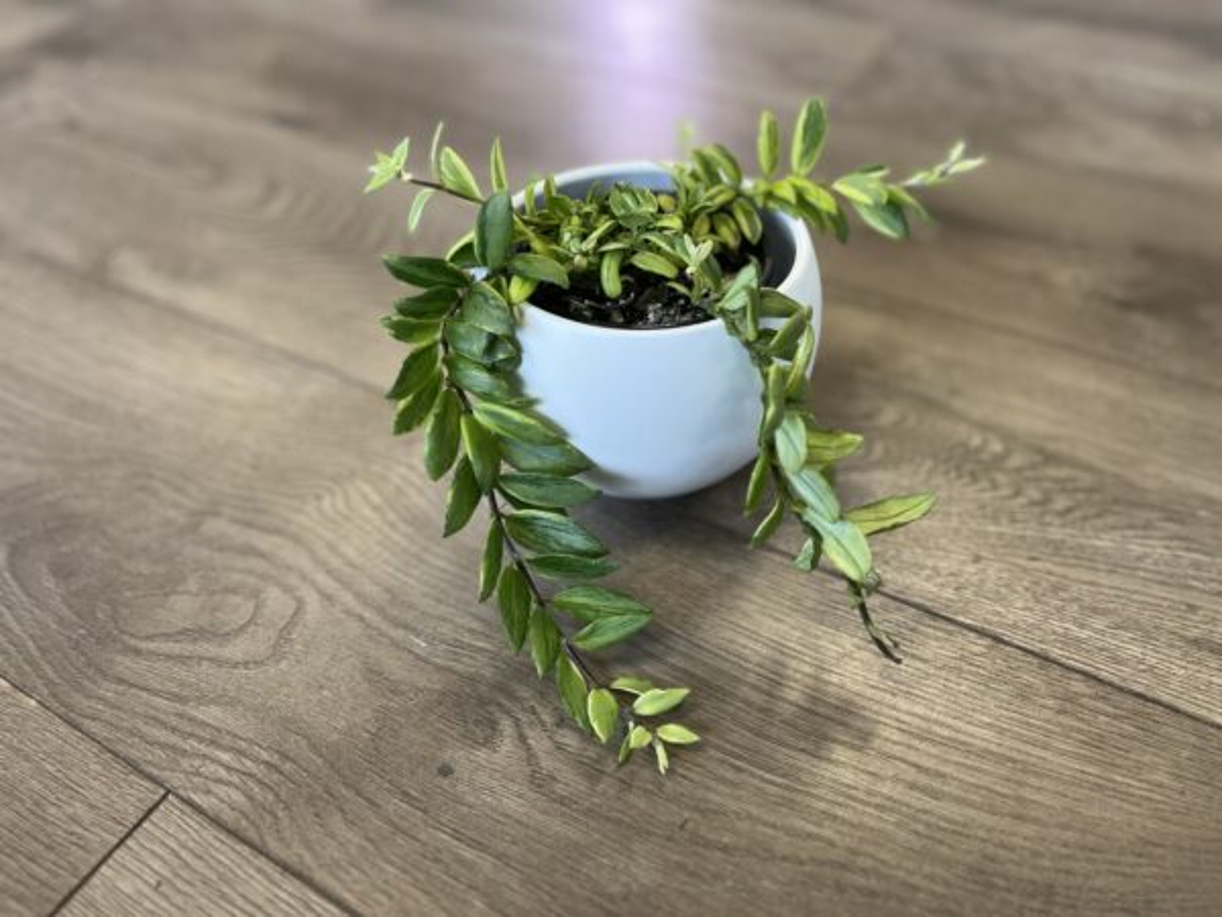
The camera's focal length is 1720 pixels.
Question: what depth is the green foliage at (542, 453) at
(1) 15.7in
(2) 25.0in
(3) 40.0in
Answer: (2) 25.0in

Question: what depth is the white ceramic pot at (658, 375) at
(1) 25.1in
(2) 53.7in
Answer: (1) 25.1in

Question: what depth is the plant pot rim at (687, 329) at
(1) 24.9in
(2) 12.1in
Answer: (1) 24.9in

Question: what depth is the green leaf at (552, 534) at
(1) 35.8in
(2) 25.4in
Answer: (2) 25.4in

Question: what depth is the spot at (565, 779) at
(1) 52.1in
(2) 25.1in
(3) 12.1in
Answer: (2) 25.1in

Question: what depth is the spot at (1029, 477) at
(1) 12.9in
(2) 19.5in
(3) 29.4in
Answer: (3) 29.4in

